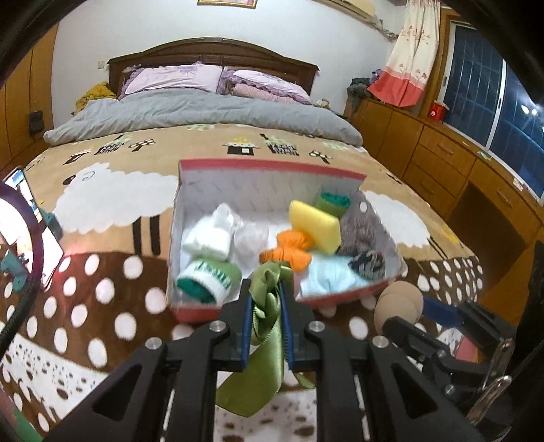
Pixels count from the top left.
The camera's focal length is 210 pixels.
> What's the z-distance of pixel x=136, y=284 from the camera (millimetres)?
~201mm.
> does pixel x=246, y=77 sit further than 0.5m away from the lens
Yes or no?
Yes.
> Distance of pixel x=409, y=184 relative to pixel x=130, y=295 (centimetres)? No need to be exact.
~176cm.
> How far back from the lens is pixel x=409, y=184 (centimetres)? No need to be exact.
~130cm.
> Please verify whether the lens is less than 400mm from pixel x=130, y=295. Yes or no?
Yes.
